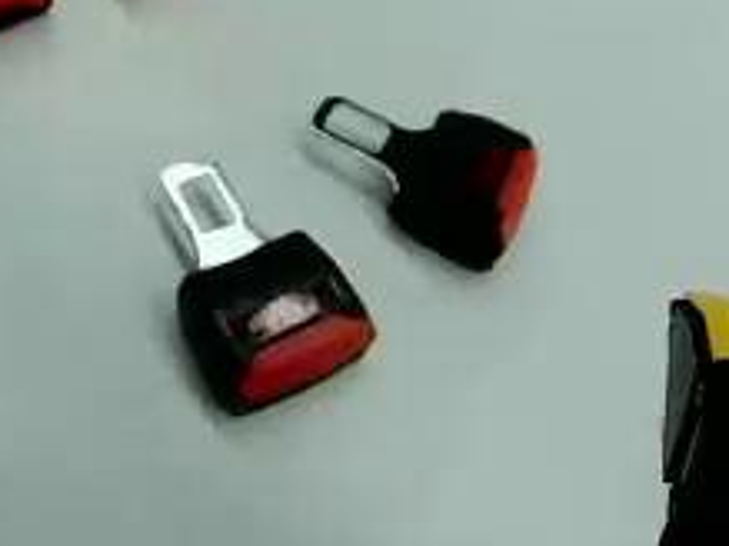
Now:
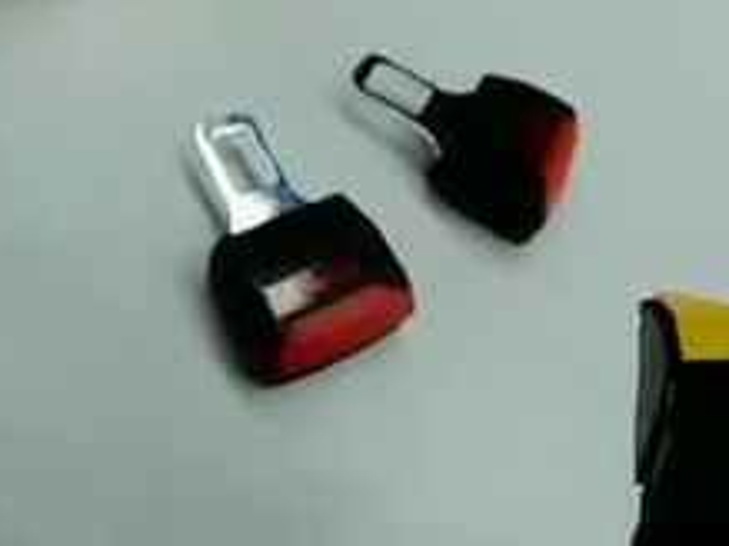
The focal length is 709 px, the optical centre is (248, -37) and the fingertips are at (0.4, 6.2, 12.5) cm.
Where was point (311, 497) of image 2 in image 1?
[283, 518]
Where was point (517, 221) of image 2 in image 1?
[477, 250]
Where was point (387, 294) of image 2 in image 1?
[346, 324]
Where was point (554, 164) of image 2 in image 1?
[511, 194]
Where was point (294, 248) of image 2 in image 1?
[257, 283]
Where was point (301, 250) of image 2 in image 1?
[264, 285]
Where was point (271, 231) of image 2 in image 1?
[235, 268]
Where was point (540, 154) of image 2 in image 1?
[498, 185]
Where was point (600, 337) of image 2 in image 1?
[561, 360]
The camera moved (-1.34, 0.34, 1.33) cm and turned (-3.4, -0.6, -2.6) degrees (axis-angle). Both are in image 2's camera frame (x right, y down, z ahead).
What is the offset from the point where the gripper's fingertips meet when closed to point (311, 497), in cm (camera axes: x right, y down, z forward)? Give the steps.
Match in image 1: (283, 518)
Lens distortion: too large to triangulate
Estimated depth ≈ 16.1 cm
Right of the camera ≈ 1.8 cm
Down from the camera ≈ 15.3 cm
From the fingertips = (right, down, depth) - fingertips = (1.8, 15.3, 16.1) - (0.4, 6.2, 12.5) = (1.4, 9.1, 3.6) cm
If I closed now, would that point be between the fingertips? no
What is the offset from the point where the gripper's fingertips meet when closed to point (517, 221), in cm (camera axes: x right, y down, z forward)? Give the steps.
Match in image 1: (477, 250)
Lens distortion: too large to triangulate
Estimated depth ≈ 22.4 cm
Right of the camera ≈ 9.4 cm
Down from the camera ≈ 9.0 cm
From the fingertips = (right, down, depth) - fingertips = (9.4, 9.0, 22.4) - (0.4, 6.2, 12.5) = (9.0, 2.8, 9.9) cm
If I closed now, would that point be between the fingertips? no
